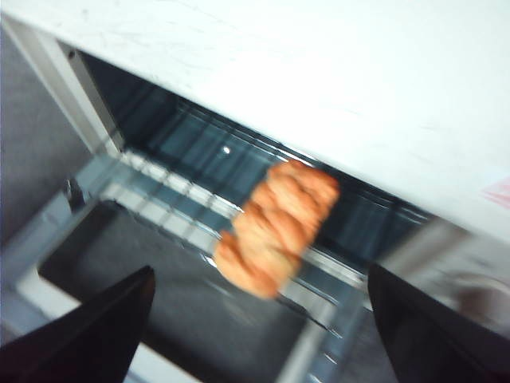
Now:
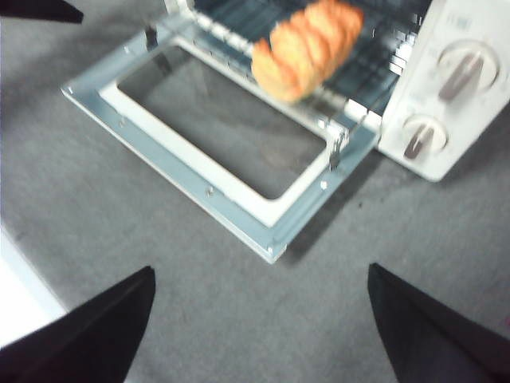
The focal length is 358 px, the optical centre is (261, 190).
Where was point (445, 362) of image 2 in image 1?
on the gripper
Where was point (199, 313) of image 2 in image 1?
out of view
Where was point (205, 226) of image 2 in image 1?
out of view
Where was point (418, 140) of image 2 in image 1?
hidden
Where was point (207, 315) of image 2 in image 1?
out of view
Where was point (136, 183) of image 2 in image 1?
out of view
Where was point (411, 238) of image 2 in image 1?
out of view
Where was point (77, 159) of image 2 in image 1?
out of view
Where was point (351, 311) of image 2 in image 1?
out of view
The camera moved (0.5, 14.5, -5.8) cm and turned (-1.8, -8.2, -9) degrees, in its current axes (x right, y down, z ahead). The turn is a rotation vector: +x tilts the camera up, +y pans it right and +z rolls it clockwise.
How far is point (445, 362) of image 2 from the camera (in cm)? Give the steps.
Match in image 1: it moves with the camera, so can't triangulate
Estimated depth ~ 7.9 cm
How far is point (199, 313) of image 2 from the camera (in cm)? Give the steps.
Match in image 1: out of view, so can't triangulate
Estimated depth ~ 31.7 cm
